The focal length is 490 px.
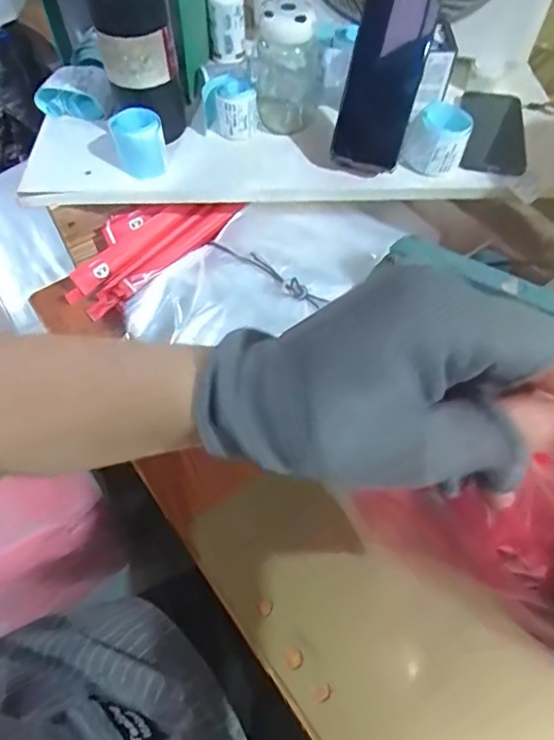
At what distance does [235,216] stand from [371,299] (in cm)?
51.4

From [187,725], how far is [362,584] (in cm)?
26.8

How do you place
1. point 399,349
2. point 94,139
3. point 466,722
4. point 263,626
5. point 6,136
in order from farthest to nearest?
point 6,136
point 94,139
point 466,722
point 263,626
point 399,349

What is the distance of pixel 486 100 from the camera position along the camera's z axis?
68.0 centimetres

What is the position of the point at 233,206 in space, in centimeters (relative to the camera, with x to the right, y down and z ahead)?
(-5.4, -20.6, 62.4)

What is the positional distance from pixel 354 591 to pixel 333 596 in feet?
0.086

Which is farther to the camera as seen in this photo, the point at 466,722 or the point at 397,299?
the point at 466,722

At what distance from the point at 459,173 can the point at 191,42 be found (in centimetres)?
37.3

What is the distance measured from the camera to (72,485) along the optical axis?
656 mm

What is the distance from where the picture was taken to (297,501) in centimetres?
50.9

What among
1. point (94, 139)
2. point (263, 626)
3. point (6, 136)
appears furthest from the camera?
point (6, 136)

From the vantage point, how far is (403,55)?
49.0 centimetres

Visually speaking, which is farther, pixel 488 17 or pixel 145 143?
pixel 488 17

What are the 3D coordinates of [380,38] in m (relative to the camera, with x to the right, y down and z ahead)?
(0.102, -0.327, 0.488)

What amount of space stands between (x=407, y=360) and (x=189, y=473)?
0.453 m

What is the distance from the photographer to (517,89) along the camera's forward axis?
663 mm

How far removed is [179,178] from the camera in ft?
1.892

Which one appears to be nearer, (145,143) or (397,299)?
(397,299)

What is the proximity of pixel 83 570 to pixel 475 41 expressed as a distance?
0.929 m

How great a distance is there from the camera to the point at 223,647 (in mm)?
533

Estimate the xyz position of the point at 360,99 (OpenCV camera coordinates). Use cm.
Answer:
(9.0, -29.1, 53.2)

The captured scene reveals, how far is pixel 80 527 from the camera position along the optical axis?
68.2 centimetres

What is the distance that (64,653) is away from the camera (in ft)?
1.463
